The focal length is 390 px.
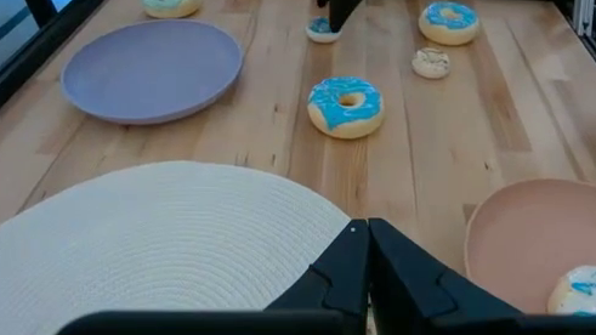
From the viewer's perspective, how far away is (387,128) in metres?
0.423

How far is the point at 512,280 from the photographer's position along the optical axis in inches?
11.49

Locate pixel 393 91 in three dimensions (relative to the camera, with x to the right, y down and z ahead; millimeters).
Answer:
(116, -91, 467)

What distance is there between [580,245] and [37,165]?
0.500m

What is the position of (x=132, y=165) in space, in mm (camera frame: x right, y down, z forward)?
(-157, -2, 393)

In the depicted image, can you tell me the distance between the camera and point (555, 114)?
43.4cm

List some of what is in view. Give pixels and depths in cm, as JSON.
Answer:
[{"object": "mini blue sprinkled donut", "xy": [324, 30], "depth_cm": 53.2}]

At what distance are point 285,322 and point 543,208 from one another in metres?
0.369

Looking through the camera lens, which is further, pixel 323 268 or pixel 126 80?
pixel 126 80

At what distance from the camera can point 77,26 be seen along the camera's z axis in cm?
57.5

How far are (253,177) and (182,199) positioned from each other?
65mm

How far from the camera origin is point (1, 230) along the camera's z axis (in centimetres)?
34.4

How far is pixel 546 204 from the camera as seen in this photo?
0.332 m

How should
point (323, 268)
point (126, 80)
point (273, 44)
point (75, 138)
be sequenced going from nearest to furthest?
point (323, 268) → point (75, 138) → point (126, 80) → point (273, 44)

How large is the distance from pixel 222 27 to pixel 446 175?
380 millimetres

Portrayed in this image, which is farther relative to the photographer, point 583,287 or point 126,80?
point 126,80

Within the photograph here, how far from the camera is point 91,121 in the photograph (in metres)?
0.437

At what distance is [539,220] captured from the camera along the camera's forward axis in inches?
12.86
